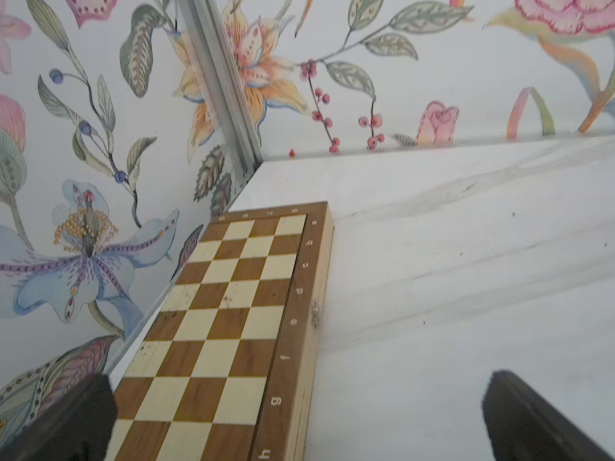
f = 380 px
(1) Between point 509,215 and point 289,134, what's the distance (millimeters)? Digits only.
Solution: 323
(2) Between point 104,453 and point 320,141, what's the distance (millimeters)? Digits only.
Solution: 483
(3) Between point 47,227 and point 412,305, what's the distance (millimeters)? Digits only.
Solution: 317
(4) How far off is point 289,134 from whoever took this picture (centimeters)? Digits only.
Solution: 55.3
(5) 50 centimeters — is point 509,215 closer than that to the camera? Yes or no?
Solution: Yes
